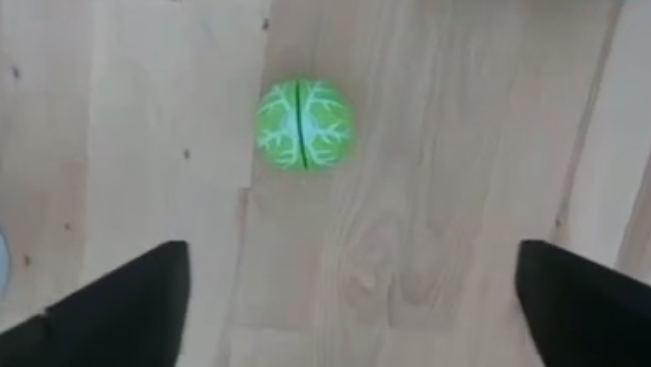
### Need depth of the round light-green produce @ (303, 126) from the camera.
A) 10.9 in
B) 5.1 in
A) 10.9 in

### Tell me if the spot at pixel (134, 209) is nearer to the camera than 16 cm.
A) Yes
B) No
B) No

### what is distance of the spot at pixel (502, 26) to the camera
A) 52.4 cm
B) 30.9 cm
B) 30.9 cm

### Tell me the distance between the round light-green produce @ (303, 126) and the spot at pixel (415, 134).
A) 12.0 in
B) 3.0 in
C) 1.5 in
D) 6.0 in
B) 3.0 in

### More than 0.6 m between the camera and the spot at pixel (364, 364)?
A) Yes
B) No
B) No

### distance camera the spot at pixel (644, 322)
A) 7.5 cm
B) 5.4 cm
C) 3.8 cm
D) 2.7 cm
A) 7.5 cm

